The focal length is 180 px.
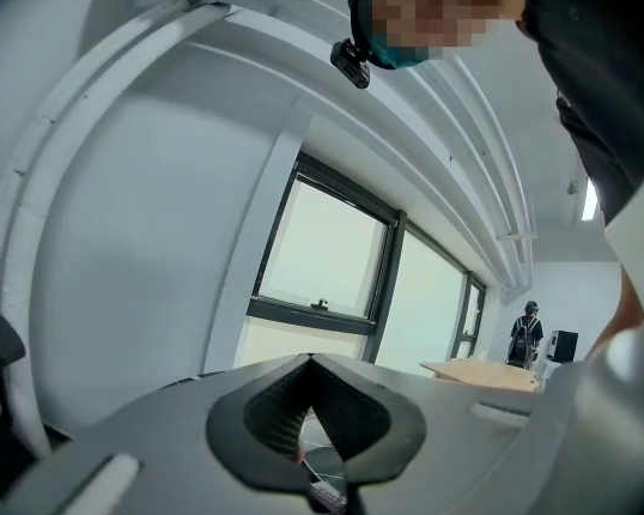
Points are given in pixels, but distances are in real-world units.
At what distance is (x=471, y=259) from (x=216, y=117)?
2496 mm

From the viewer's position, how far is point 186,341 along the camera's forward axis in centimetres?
44.9

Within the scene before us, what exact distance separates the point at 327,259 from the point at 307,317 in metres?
0.383

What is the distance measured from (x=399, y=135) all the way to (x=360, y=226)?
64.3 centimetres

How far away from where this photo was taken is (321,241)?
1114 mm

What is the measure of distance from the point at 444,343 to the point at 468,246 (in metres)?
1.196

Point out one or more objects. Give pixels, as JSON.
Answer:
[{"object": "person", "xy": [523, 331]}]

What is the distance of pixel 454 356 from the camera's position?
1.867 metres

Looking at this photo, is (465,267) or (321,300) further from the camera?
(465,267)

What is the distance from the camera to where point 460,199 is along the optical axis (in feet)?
4.255

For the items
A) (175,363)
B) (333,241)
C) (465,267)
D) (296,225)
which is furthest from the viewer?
(465,267)

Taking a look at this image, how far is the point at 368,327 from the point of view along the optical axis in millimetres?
1178

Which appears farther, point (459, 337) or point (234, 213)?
point (459, 337)

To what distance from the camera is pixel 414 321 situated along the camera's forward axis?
1.515m

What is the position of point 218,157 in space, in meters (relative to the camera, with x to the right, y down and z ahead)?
(-0.352, -0.353, 0.527)

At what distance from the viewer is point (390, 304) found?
1.236 m

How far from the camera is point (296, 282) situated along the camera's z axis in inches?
40.72

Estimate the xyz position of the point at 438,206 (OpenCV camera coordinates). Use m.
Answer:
(0.849, -0.375, 1.184)
